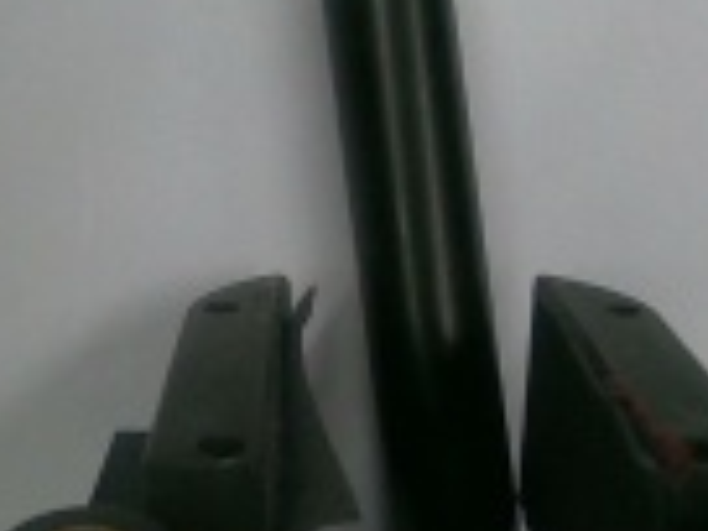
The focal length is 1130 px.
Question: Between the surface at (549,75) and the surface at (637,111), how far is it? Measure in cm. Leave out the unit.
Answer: 1.0

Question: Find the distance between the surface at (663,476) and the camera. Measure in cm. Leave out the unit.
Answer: 7.0

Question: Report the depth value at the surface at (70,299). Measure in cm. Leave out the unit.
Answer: 10.7

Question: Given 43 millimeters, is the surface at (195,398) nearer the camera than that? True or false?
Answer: false

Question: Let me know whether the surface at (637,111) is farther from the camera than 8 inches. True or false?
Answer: false

